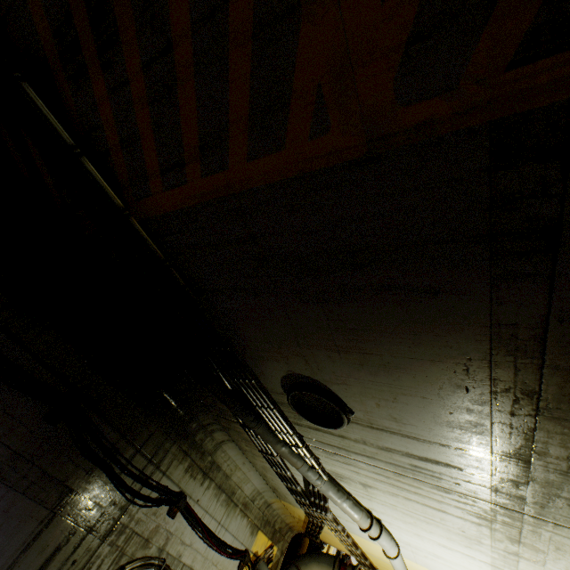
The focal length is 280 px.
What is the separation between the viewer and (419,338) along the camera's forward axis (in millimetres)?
2230

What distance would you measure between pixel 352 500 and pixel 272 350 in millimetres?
3521

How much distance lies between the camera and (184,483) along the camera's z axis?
555 cm

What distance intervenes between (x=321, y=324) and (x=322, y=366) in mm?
636

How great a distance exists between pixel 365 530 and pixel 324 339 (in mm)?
4319

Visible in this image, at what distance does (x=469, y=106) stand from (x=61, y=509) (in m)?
6.12

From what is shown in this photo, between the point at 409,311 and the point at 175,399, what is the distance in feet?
15.9

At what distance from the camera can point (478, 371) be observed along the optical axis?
7.11 feet

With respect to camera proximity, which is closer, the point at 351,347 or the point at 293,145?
the point at 293,145

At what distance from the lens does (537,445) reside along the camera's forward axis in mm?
2354

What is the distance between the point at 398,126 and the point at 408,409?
2533mm

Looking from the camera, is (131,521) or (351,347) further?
(131,521)

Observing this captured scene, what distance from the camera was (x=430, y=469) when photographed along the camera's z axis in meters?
3.31

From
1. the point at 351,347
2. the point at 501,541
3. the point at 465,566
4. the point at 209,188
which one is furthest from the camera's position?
the point at 465,566

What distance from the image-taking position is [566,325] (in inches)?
66.2

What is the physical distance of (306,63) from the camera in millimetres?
1474

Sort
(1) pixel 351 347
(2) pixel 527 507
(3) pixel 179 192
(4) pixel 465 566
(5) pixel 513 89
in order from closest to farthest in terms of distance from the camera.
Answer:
(5) pixel 513 89 → (3) pixel 179 192 → (1) pixel 351 347 → (2) pixel 527 507 → (4) pixel 465 566

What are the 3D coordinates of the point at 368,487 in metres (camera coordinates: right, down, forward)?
(1.29, 3.14, 4.42)

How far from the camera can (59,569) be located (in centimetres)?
388

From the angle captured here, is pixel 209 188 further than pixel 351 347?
No

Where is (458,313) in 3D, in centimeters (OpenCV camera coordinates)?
(118, 19, 195)

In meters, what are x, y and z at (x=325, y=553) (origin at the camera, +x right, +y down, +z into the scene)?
(1.16, 7.66, 8.13)

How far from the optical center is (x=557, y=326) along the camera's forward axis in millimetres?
1708
